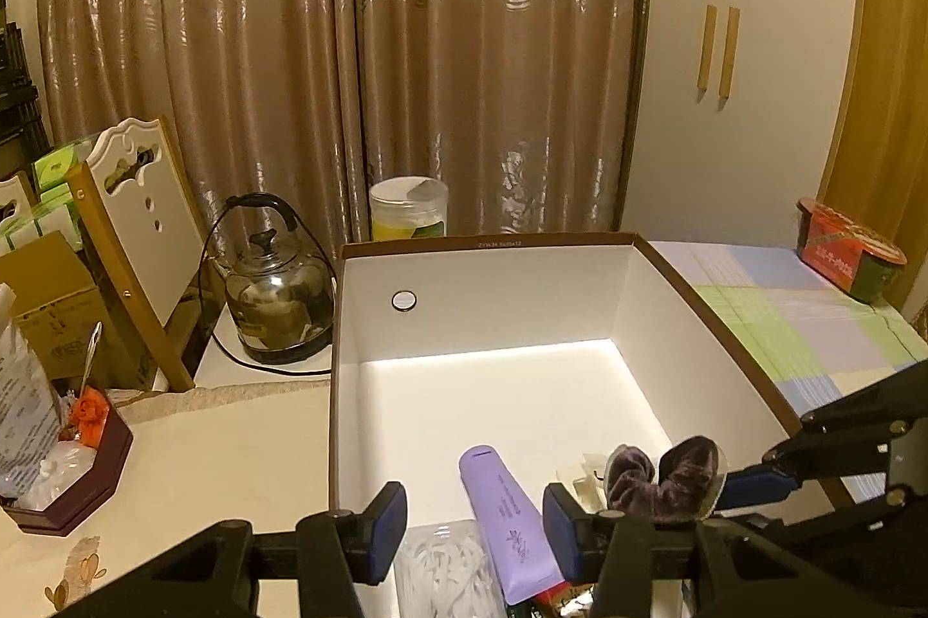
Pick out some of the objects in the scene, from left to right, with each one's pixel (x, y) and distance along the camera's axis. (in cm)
1. white wooden chair: [134, 200], 69.2 cm
2. glass kettle: [280, 292], 85.1 cm
3. clear plastic container: [412, 206], 46.0 cm
4. purple tube: [525, 564], 25.6 cm
5. white storage box: [546, 352], 43.4 cm
6. red food container: [853, 256], 51.6 cm

